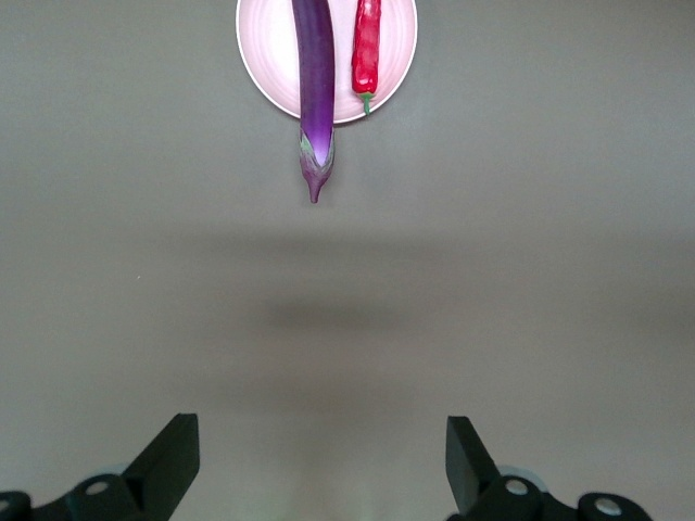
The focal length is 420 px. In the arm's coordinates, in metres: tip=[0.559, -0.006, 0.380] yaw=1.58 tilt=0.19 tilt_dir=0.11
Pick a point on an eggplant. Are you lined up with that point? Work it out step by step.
Eggplant: pixel (316, 77)
Where the gripper would land: (336, 231)
Error right in the picture ≈ -0.015 m
Error up in the picture ≈ 0.174 m
Picture right, in the arm's axes = (cos(yaw), sin(yaw)) = (cos(1.58), sin(1.58)) = (-0.009, 1.000)
Picture up, in the arm's axes = (-sin(yaw), cos(yaw)) = (-1.000, -0.009)
Move = error right × picture right + error up × picture up = -0.015 × (-0.009, 1.000) + 0.174 × (-1.000, -0.009) = (-0.174, -0.017) m
Target = tip + move = (0.559, -0.006) + (-0.174, -0.017) = (0.385, -0.023) m
Length of the move = √((-0.174)² + (-0.017)²) = 0.175 m
Lined up (within 0.02 m)? 0.175 ≥ 0.02, so no
